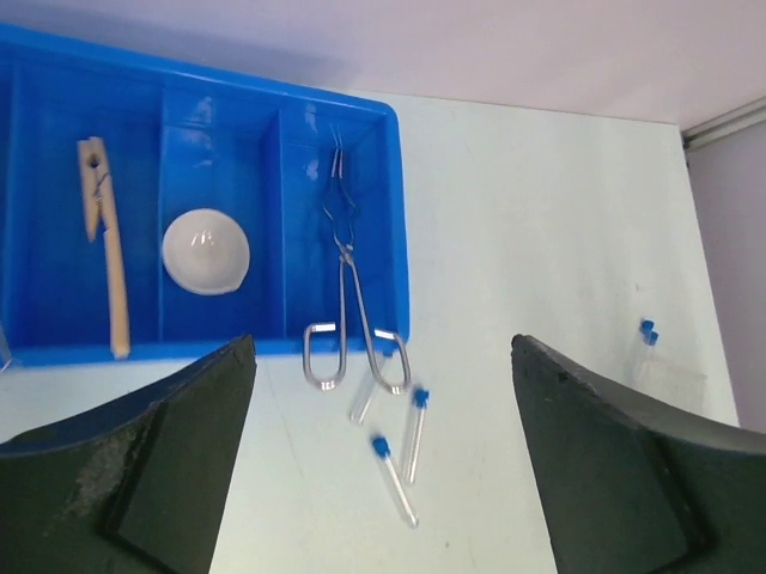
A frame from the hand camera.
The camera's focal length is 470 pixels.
i wonder if the white round dish is wider than 0.04 m
Return JSON.
Answer:
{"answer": true}
I'd like to know the distance between the blue bin at column 198, row 136 and the white round dish at column 206, row 250. Use m. Return JSON.
Answer:
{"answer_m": 0.096}
Estimate depth: the white round dish. Use m. Return JSON.
Answer:
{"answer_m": 0.356}
